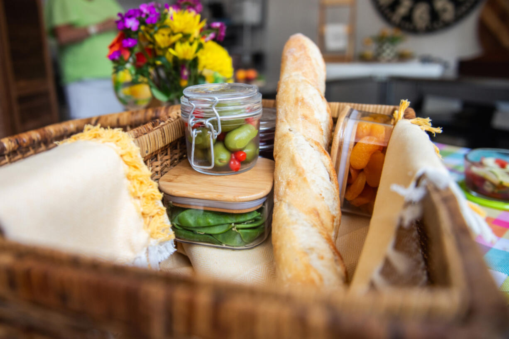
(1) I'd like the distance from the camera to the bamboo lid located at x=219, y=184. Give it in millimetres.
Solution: That's 549mm.
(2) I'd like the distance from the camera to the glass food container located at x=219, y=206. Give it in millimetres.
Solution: That's 526mm.
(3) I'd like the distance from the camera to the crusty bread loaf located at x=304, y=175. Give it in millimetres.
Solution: That's 526mm.
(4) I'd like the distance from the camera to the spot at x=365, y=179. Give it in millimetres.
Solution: That's 589mm.
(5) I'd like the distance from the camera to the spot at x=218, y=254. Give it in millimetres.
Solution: That's 539mm.
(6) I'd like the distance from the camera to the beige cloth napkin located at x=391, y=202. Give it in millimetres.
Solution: That's 419mm.
